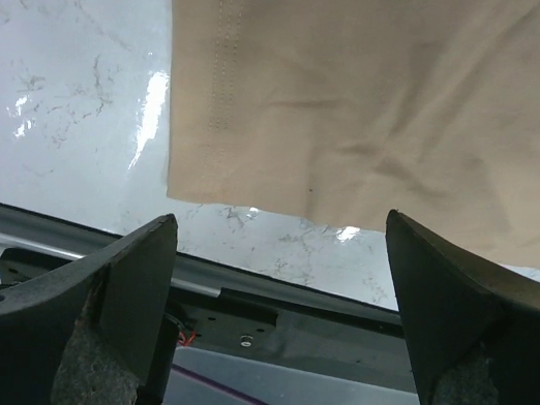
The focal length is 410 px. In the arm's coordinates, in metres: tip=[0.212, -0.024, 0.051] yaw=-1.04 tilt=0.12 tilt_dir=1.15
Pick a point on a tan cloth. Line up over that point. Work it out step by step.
Tan cloth: pixel (368, 68)
Where the gripper would land: (287, 143)
Gap right in the picture ≈ 0.030 m
Gap up in the picture ≈ 0.040 m
Picture right, in the arm's axes = (cos(yaw), sin(yaw)) = (cos(-1.04), sin(-1.04)) = (0.506, -0.862)
Picture up, in the arm's axes = (-sin(yaw), cos(yaw)) = (0.862, 0.506)
Move = gap right × picture right + gap up × picture up = 0.030 × (0.506, -0.862) + 0.040 × (0.862, 0.506) = (0.050, -0.006) m
New position = tip + move = (0.212, -0.024) + (0.050, -0.006) = (0.262, -0.030) m
Length of the move = √(0.050² + (-0.006)²) = 0.050 m
Lined up before moving (within 0.02 m)? 0.050 ≥ 0.02, so no
